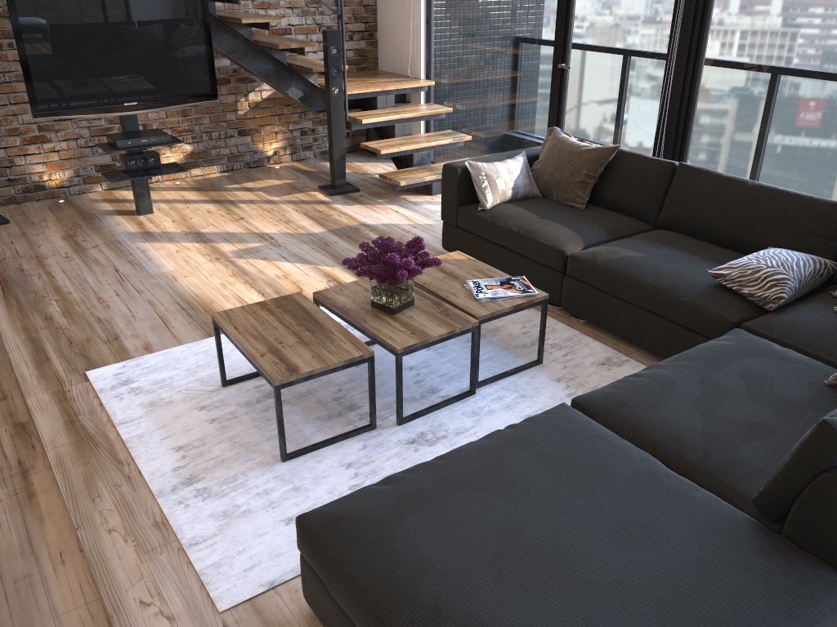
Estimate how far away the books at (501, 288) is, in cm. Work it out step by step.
Endpoints: (469, 290), (532, 285)
Actual size ≈ 28.1 cm
Size in pixels = √((532 - 469)² + (290 - 285)²) = 63 px
Focal length ≈ 720 px
Distance = focal length · actual size / size in pixels = 720 · 28.1 / 63 = 321.1 cm
